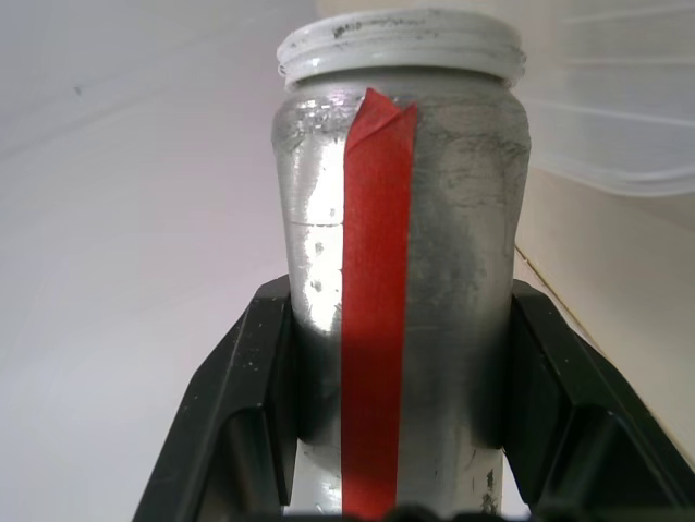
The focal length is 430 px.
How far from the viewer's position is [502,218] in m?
0.07

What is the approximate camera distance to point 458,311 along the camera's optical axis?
0.209 ft

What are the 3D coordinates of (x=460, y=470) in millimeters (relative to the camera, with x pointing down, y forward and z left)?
(35, 71, -19)

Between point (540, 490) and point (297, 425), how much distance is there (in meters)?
0.04

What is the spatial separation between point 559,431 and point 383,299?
3.1 cm

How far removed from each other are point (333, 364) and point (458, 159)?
0.04 metres

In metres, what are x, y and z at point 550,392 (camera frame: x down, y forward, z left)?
(0.019, 0.061, -0.029)

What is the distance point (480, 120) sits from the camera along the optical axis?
0.06 metres

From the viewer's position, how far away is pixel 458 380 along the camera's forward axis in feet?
0.22

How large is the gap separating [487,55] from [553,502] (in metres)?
0.07

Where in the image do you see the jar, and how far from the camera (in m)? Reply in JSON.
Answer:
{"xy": [401, 251], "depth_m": 0.060}

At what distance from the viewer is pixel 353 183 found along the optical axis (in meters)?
0.06

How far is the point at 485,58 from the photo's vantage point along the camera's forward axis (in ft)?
0.20

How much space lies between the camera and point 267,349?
0.215 feet

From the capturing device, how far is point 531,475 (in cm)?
6.7
